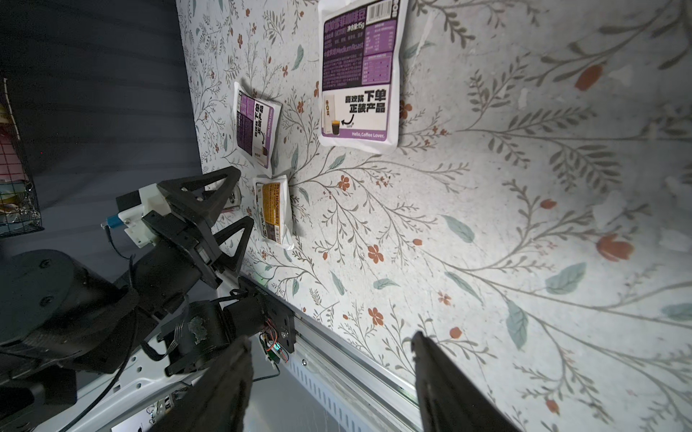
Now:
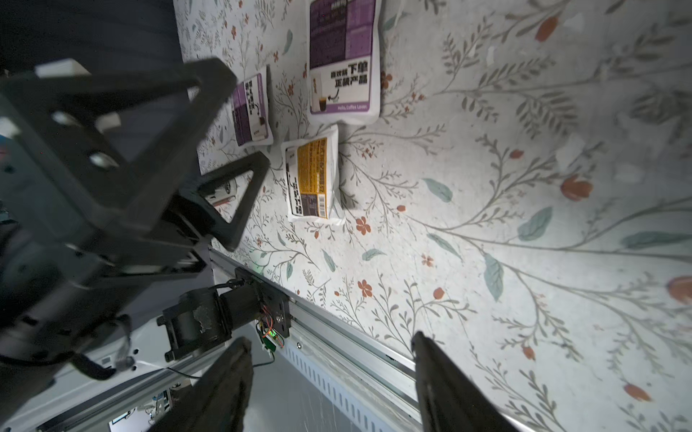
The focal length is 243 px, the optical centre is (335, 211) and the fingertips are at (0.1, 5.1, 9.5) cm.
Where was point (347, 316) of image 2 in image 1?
[355, 341]
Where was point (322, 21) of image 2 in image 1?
[337, 42]
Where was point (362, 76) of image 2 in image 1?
[379, 104]
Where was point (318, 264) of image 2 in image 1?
[326, 285]
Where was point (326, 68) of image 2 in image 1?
[340, 92]
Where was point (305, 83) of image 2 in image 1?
[316, 102]
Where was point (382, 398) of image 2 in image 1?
[391, 426]
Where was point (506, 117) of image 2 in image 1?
[538, 165]
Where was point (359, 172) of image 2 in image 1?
[373, 199]
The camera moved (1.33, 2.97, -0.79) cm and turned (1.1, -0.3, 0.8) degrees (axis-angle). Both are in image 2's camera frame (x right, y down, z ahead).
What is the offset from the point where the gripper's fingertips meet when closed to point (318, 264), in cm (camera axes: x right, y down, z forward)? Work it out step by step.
Same point in image 1: (326, 285)
Lens distortion: small
With the camera's turn undone = (326, 285) rotated by (-1.1, 0.3, -0.8) degrees = (328, 290)
Disparity in y = 290 - 264 = 26 px
Pixels from centre = 290 - 211 = 79 px
Depth = (focal length * move down - pixels from centre * move ahead) / disparity = (243 * 2.97 - 79 * (-0.79)) / 26 = (721.71 - (-62.41)) / 26 = 784.12 / 26 = 30.2 cm
Right of the camera ≈ -2.1 cm
Down from the camera ≈ 6.2 cm
From the fingertips = (right, down, depth) - fingertips = (-2.1, 6.2, 30.2) - (0.1, 5.1, 9.5) = (-2.2, 1.1, 20.7) cm
Between the fingers? no
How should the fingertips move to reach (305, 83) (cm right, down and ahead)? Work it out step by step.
Same point in image 1: (316, 102)
Lens distortion: small, but non-square pixels can throw off triangulation
Estimated depth ≈ 27.9 cm
Right of the camera ≈ -3.4 cm
Down from the camera ≈ -13.7 cm
From the fingertips = (right, down, depth) - fingertips = (-3.4, -13.7, 27.9) - (0.1, 5.1, 9.5) = (-3.5, -18.8, 18.4) cm
Between the fingers? no
